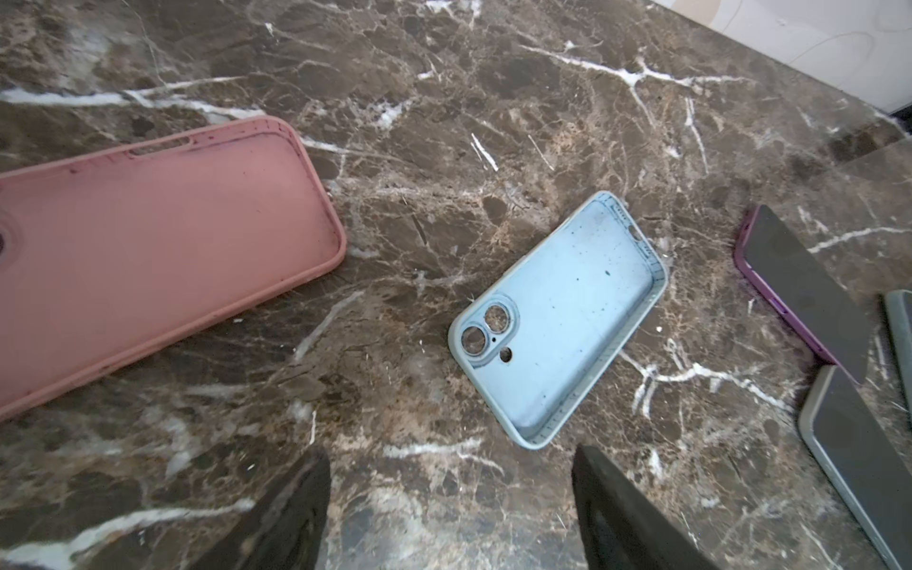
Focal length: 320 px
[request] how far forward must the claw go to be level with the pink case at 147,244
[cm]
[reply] 6.2 centimeters
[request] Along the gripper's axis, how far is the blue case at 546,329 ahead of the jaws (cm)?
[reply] 8.9 centimeters
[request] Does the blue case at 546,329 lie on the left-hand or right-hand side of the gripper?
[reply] right
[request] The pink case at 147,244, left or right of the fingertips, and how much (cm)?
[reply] 12.1 centimeters to the left
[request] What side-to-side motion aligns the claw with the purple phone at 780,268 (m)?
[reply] 0.266 meters to the right
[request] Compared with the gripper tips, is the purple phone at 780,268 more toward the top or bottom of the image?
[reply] top
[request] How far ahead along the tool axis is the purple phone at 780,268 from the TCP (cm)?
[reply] 16.9 centimeters
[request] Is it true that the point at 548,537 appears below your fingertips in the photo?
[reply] yes
